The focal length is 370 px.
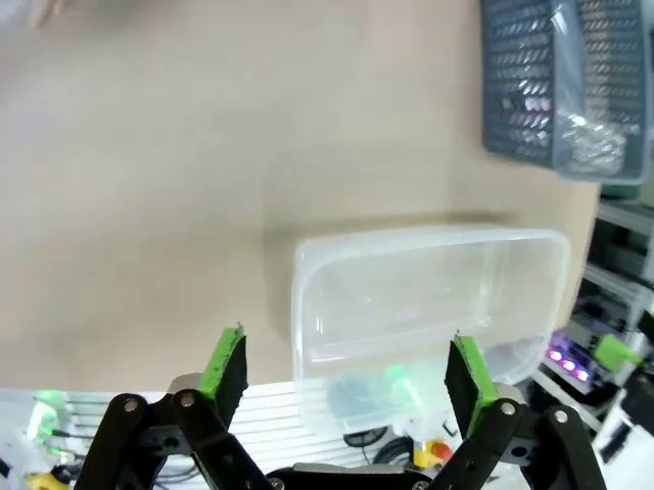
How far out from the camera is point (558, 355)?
189.2 cm

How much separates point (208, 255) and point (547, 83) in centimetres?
37.5

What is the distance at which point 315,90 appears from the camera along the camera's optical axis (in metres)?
0.341

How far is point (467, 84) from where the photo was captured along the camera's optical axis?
1.252 feet

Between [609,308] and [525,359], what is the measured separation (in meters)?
1.945

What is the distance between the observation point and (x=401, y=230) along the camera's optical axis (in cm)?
41.7

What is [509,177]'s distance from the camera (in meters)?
0.438

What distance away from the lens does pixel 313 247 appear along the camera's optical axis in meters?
0.365

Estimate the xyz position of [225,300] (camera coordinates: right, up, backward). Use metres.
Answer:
(-0.109, -0.054, -0.385)

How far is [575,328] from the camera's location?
140.1 cm

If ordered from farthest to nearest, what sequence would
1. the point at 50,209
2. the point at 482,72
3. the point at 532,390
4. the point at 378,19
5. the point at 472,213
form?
the point at 532,390
the point at 472,213
the point at 482,72
the point at 378,19
the point at 50,209

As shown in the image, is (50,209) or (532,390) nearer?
(50,209)

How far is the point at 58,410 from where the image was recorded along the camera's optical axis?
1.632 ft

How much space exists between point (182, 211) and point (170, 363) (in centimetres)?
18.0

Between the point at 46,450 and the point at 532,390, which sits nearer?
the point at 46,450

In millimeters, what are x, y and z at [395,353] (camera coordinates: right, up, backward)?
(91, -137, -474)

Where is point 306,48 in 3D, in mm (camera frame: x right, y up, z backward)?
(-20, 198, -325)

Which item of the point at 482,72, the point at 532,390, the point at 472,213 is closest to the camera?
the point at 482,72

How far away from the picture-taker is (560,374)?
182.3cm

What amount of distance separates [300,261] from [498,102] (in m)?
0.279

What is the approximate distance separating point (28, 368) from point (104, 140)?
0.301 meters

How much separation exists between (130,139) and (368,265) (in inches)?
11.27

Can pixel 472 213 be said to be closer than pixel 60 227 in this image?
No
